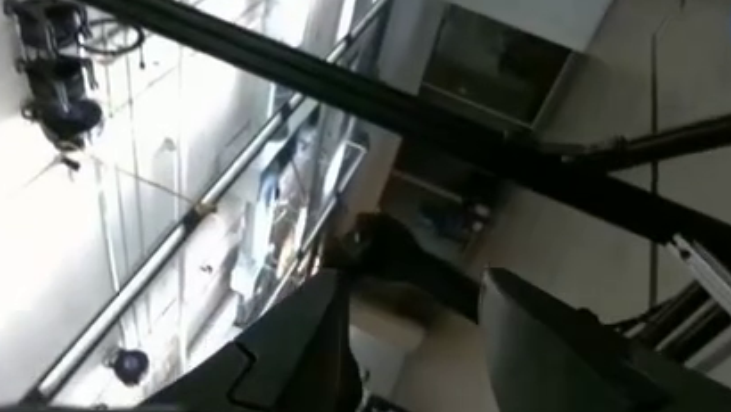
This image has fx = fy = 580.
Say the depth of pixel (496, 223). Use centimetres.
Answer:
The distance from the camera to pixel (496, 223) is 550 centimeters.
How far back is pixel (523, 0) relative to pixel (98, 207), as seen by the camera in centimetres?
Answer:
Subtracting the depth of pixel (98, 207) from that of pixel (523, 0) gives 201 centimeters.
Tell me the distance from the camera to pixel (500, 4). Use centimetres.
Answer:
The estimated depth of pixel (500, 4) from the camera is 547 centimeters.
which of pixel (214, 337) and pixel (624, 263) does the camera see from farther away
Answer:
Comparing how far pixel (214, 337) and pixel (624, 263) are from the camera, the farther is pixel (214, 337).
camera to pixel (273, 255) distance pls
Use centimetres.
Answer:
The depth at pixel (273, 255) is 531 centimeters.
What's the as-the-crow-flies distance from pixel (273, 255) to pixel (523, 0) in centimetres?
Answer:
Pixel (273, 255) and pixel (523, 0) are 336 centimeters apart.
